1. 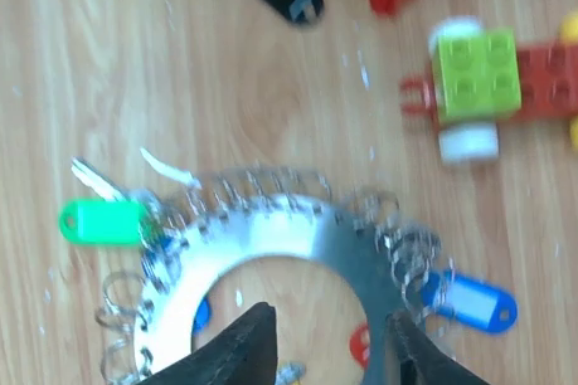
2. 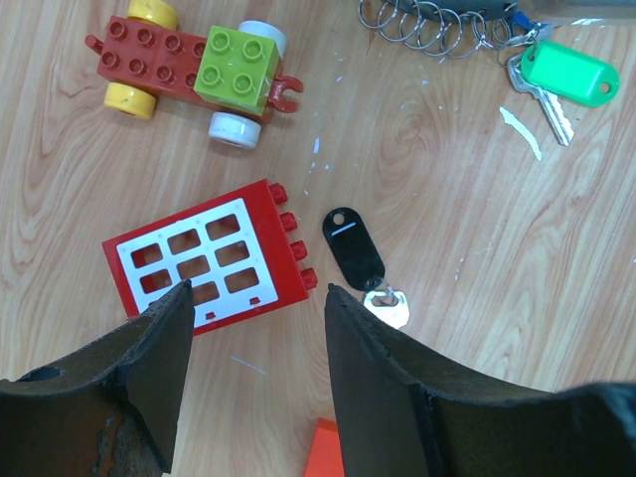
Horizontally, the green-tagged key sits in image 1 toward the left.
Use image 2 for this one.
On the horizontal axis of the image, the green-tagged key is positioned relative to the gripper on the right.
